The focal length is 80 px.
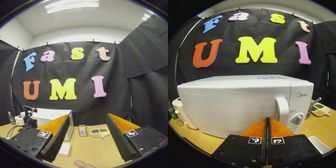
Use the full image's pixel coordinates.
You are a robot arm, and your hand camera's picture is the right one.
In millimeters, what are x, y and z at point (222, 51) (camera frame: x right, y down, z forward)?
(-264, -299, 528)

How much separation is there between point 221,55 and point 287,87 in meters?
0.582

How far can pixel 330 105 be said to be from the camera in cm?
45.8

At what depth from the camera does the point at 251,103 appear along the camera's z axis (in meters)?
0.139

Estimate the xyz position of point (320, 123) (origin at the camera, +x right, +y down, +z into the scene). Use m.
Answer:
(0.304, 0.224, 0.189)

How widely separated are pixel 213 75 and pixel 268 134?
58.7cm

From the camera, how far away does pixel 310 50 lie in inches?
20.20

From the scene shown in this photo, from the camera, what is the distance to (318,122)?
0.676ft

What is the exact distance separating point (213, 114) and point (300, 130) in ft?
1.062

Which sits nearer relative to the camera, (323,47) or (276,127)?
(276,127)

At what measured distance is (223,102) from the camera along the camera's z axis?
0.140 metres

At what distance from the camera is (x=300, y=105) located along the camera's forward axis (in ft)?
0.459

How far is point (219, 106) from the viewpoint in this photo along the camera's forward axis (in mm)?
143

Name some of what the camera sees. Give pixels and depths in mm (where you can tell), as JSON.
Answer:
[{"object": "white dish", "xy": [319, 144]}, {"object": "wooden table", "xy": [335, 128]}, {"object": "door handle", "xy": [283, 111], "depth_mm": 115}, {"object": "microwave oven", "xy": [237, 105], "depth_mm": 141}]

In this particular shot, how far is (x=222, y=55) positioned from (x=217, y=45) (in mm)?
137

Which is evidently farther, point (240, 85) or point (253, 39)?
point (253, 39)

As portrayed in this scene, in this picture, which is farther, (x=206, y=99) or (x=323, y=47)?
(x=323, y=47)

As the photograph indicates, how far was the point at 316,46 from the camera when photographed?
502mm
